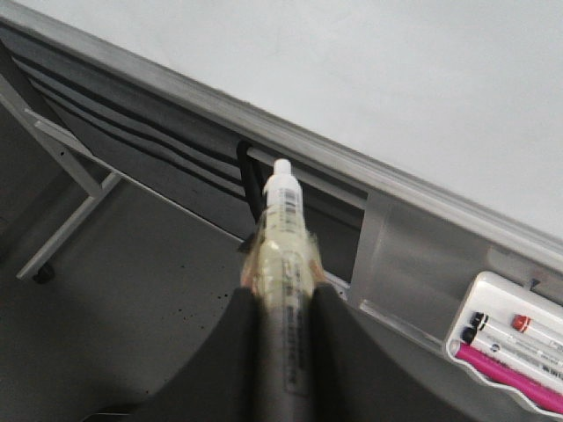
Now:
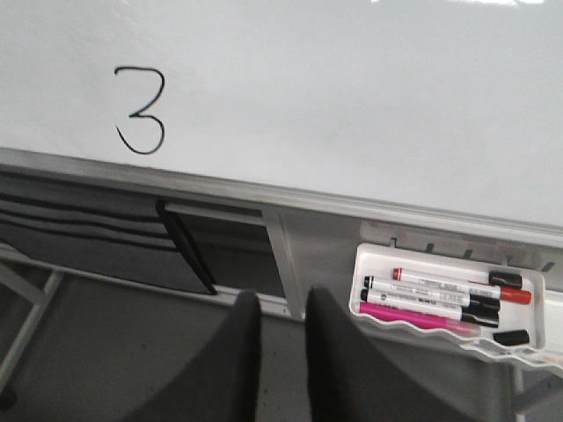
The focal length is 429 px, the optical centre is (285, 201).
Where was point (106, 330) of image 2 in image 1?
[151, 240]
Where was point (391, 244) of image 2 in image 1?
[526, 285]
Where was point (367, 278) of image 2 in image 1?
[479, 315]
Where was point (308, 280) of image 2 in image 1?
[390, 280]
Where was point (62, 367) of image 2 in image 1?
[102, 264]
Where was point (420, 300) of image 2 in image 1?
[545, 368]
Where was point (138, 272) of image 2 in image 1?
[197, 205]
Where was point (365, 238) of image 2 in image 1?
[492, 266]
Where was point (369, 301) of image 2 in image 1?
[474, 346]
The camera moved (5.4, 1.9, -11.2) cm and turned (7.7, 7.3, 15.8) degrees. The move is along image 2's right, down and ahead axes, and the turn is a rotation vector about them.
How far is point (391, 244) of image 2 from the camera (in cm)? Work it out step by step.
Match in image 1: (526, 285)
Lens distortion: small
Corrected for the turn = (526, 285) rotated by (-7.7, -7.3, -15.8) degrees = (484, 279)
Shift in x = 484 - 391 = 93 px
Pixels from centre = 484 - 285 = 199 px
Depth = (focal length * move right - pixels from centre * move ahead) / shift = (429 * 5.4 - 199 * (-11.2)) / 93 = (2316.6 - (-2228.8)) / 93 = 4545.4 / 93 = 48.9 cm
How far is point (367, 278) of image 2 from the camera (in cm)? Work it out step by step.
Match in image 1: (479, 315)
Lens distortion: small
Corrected for the turn = (479, 315) rotated by (-7.7, -7.3, -15.8) degrees = (453, 321)
Shift in x = 453 - 367 = 86 px
Pixels from centre = 453 - 285 = 168 px
Depth = (focal length * move right - pixels from centre * move ahead) / shift = (429 * 5.4 - 168 * (-11.2)) / 86 = (2316.6 - (-1881.6)) / 86 = 4198.2 / 86 = 48.8 cm
